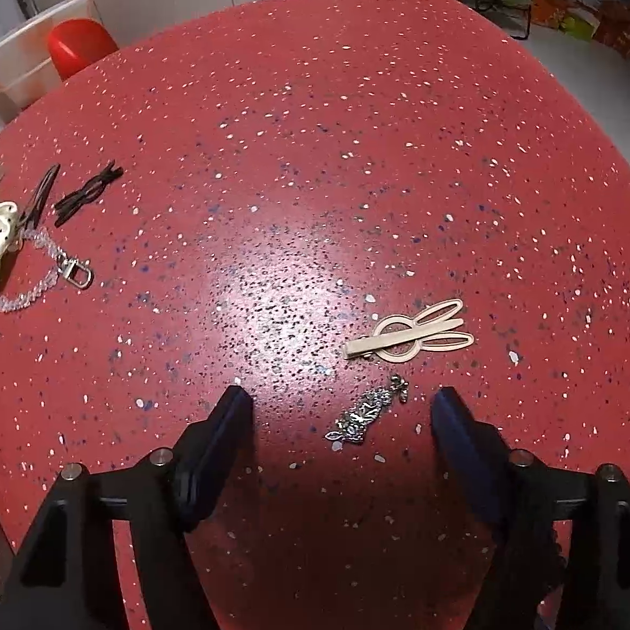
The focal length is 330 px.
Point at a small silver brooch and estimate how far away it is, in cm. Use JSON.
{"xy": [367, 413], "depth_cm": 12.2}
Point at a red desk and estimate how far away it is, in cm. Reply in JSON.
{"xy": [391, 163], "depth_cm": 15.9}
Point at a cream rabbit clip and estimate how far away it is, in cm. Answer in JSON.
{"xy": [410, 335], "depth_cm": 12.9}
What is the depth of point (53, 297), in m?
0.129
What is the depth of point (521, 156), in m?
0.169
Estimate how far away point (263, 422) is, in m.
0.120
